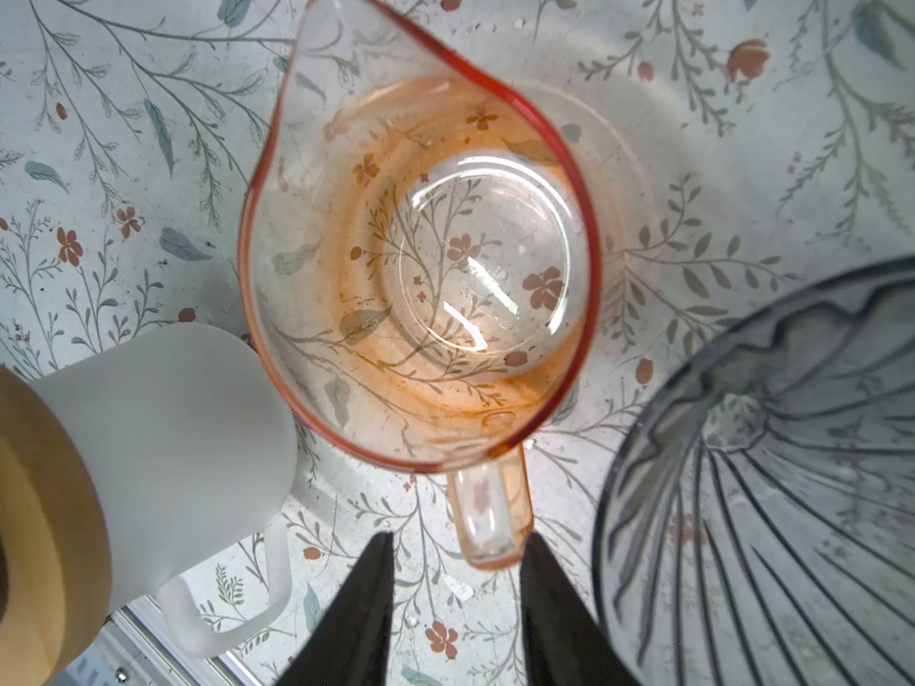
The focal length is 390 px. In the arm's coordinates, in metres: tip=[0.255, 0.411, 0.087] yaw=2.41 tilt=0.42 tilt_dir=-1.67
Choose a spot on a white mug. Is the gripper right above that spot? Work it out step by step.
White mug: pixel (170, 410)
Going straight down, the gripper lands at: (456, 549)
Error right in the picture ≈ -0.111 m
Error up in the picture ≈ 0.019 m
Picture right, in the arm's axes = (cos(yaw), sin(yaw)) = (cos(2.41), sin(2.41)) = (-0.744, 0.668)
Picture up, in the arm's axes = (-sin(yaw), cos(yaw)) = (-0.668, -0.744)
Move = error right * picture right + error up * picture up = -0.111 * (-0.744, 0.668) + 0.019 * (-0.668, -0.744) = (0.070, -0.088) m
Goal = tip + move = (0.255, 0.411) + (0.070, -0.088) = (0.325, 0.323) m
Length of the move = sqrt(0.070^2 + (-0.088)^2) = 0.112 m
Lined up (within 0.02 m)? 0.112 >= 0.02, so no
